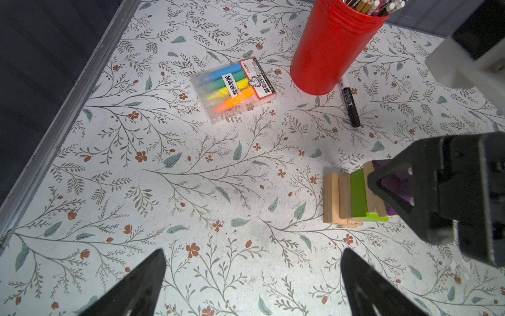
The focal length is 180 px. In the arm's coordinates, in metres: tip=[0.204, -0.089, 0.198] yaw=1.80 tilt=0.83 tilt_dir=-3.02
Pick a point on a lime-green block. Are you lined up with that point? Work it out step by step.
Lime-green block: at (358, 194)
Going straight down, the gripper lands at: (237, 241)
Offset right in the picture ≈ 0.156 m
Offset up in the picture ≈ 0.054 m
Picture right, in the arm's axes = (cos(yaw), sin(yaw)) = (cos(1.80), sin(1.80)) = (-0.227, 0.974)
Picture up, in the arm's axes = (-sin(yaw), cos(yaw)) = (-0.974, -0.227)
Move = offset right * picture right + offset up * picture up = 0.156 * (-0.227, 0.974) + 0.054 * (-0.974, -0.227) = (-0.088, 0.140) m
Target = tip + move = (0.204, -0.089) + (-0.088, 0.140) = (0.116, 0.051) m
Length of the move = sqrt((-0.088)^2 + 0.140^2) = 0.165 m
Lined up (within 0.02 m)? 0.165 >= 0.02, so no
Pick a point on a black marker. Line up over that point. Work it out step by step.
Black marker: at (350, 104)
Going straight down, the gripper lands at: (237, 241)
Offset right in the picture ≈ 0.225 m
Offset up in the picture ≈ 0.237 m
Picture right, in the arm's axes = (cos(yaw), sin(yaw)) = (cos(1.80), sin(1.80)) = (-0.227, 0.974)
Picture up, in the arm's axes = (-sin(yaw), cos(yaw)) = (-0.974, -0.227)
Move = offset right * picture right + offset up * picture up = 0.225 * (-0.227, 0.974) + 0.237 * (-0.974, -0.227) = (-0.282, 0.165) m
Target = tip + move = (0.204, -0.089) + (-0.282, 0.165) = (-0.078, 0.076) m
Length of the move = sqrt((-0.282)^2 + 0.165^2) = 0.327 m
Lined up to begin with (within 0.02 m)? 0.327 >= 0.02, so no
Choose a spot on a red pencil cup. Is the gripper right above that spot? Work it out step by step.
Red pencil cup: at (331, 52)
Going straight down, the gripper lands at: (237, 241)
Offset right in the picture ≈ 0.144 m
Offset up in the picture ≈ 0.267 m
Picture right, in the arm's axes = (cos(yaw), sin(yaw)) = (cos(1.80), sin(1.80)) = (-0.227, 0.974)
Picture up, in the arm's axes = (-sin(yaw), cos(yaw)) = (-0.974, -0.227)
Move = offset right * picture right + offset up * picture up = 0.144 * (-0.227, 0.974) + 0.267 * (-0.974, -0.227) = (-0.293, 0.080) m
Target = tip + move = (0.204, -0.089) + (-0.293, 0.080) = (-0.089, -0.009) m
Length of the move = sqrt((-0.293)^2 + 0.080^2) = 0.304 m
Lined up (within 0.02 m)? 0.304 >= 0.02, so no
